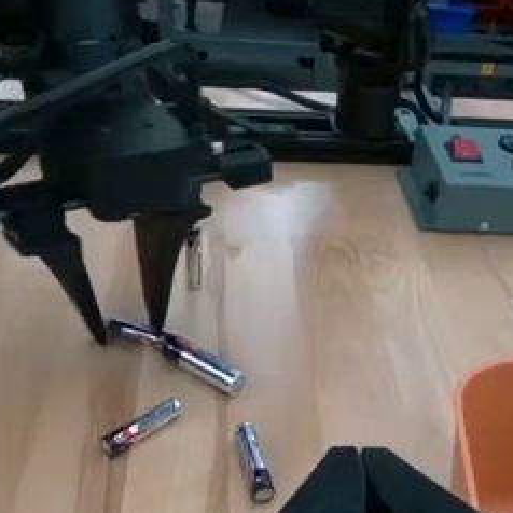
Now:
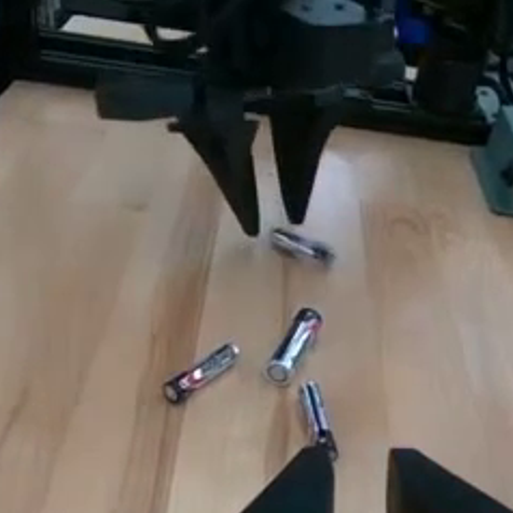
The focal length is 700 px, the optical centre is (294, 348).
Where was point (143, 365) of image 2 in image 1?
[83, 427]
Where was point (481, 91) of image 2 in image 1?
[401, 112]
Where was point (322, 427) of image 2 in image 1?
[258, 467]
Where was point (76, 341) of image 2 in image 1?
[18, 410]
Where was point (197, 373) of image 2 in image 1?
[134, 428]
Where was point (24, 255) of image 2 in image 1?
out of view
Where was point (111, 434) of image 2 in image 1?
[56, 498]
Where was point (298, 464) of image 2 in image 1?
on the gripper
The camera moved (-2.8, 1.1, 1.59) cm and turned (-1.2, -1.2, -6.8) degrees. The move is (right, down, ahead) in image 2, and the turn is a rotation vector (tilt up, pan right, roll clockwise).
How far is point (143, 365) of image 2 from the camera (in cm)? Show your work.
Match in image 1: (83, 427)
Lens distortion: small
Corrected for the turn = (83, 427) rotated by (1.2, 1.2, 6.8) degrees = (92, 387)
Parallax in x = 92 - 143 = -51 px
Pixels from centre = 92 - 294 = -202 px
Depth = (focal length · move right - pixels from centre · move ahead) / parallax = (700 · (-2.8) - (-202) · 1.59) / (-51) = (-1960 - (-321.18)) / (-51) = -1638.82 / (-51) = 32.1 cm
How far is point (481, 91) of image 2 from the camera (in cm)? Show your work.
Match in image 1: (401, 112)
Lens distortion: small
Corrected for the turn = (401, 112) rotated by (1.2, 1.2, 6.8) degrees = (445, 110)
Parallax in x = 445 - 481 = -36 px
Pixels from centre = 445 - 294 = 151 px
Depth = (focal length · move right - pixels from centre · move ahead) / parallax = (700 · (-2.8) - 151 · 1.59) / (-36) = (-1960 - 240.09) / (-36) = -2200.09 / (-36) = 61.1 cm
